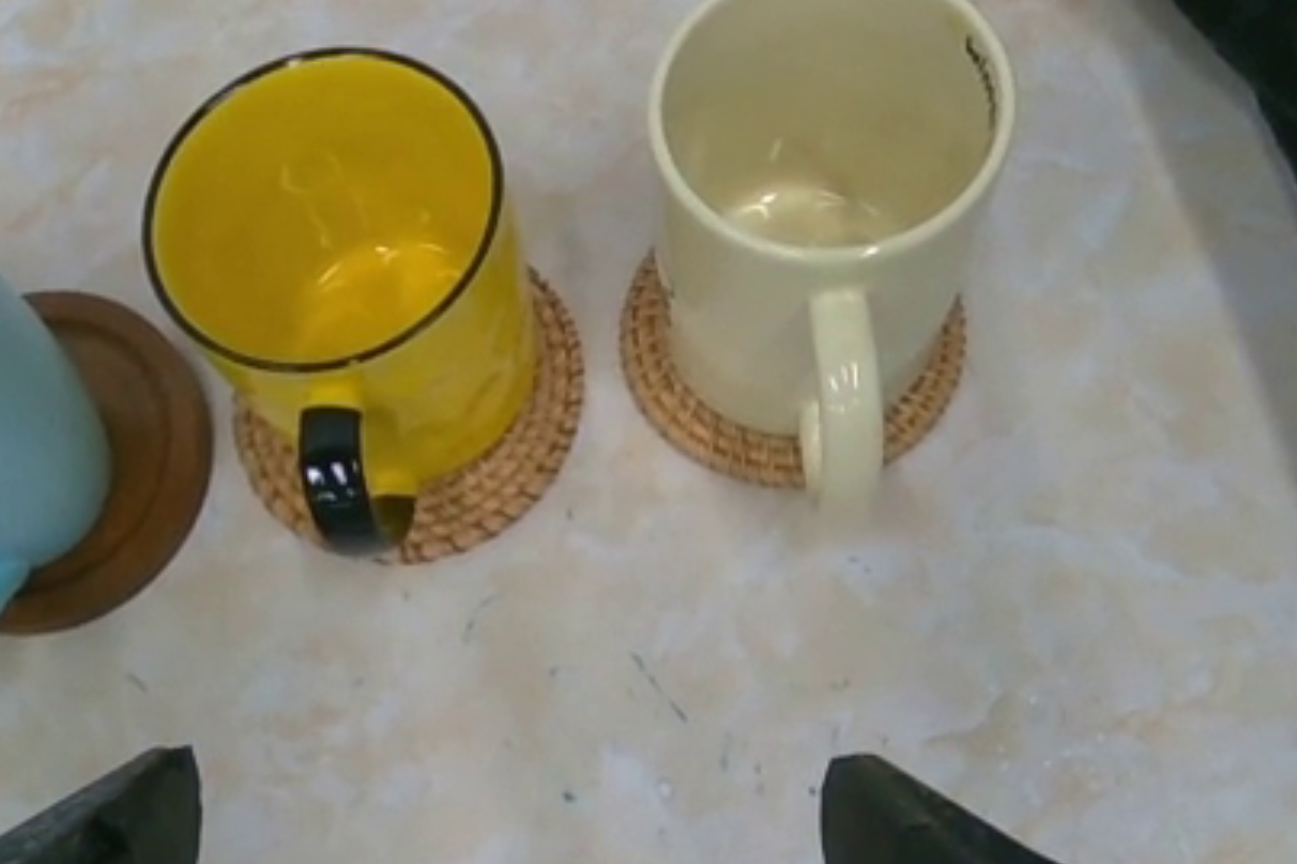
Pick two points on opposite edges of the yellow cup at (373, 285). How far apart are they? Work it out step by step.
True span ≈ 11.3 cm
Opposite edges: (234, 81), (485, 450)
Span in pixels = √((485 − 234)² + (450 − 81)²) = 446 px
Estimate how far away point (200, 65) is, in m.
0.427
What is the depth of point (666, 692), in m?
0.348
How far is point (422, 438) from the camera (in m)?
0.330
